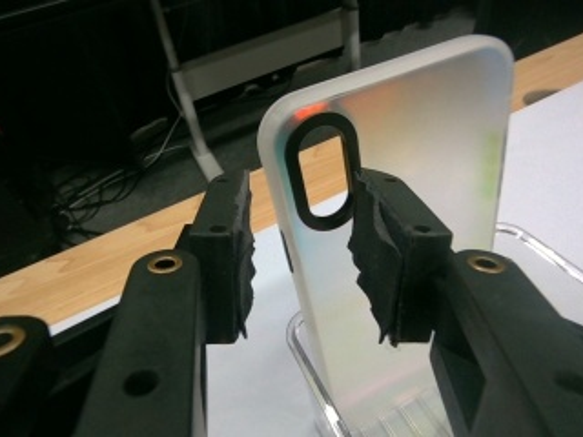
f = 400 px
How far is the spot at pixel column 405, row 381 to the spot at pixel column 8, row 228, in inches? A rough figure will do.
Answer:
They're about 51 in apart.
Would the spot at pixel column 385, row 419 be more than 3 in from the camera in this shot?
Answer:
Yes
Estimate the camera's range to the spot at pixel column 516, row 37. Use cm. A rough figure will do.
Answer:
Its depth is about 123 cm.
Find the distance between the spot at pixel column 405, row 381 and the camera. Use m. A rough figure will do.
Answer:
The camera is 0.17 m from the spot at pixel column 405, row 381.
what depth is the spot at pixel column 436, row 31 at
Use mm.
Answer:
2187 mm.
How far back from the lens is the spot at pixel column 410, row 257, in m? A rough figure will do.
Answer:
0.08 m.
